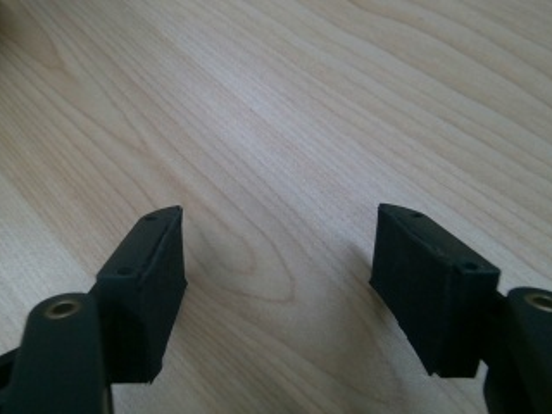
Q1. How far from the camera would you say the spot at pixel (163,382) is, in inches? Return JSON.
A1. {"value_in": 3.9}

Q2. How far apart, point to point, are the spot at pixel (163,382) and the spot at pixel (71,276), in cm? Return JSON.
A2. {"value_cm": 4.2}

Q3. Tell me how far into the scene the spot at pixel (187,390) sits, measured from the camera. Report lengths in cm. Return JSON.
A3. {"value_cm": 10.0}

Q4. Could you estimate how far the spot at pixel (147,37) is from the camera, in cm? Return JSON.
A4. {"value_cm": 15.2}

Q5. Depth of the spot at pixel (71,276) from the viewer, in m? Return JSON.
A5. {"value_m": 0.110}

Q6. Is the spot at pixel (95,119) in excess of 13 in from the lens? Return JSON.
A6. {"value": false}

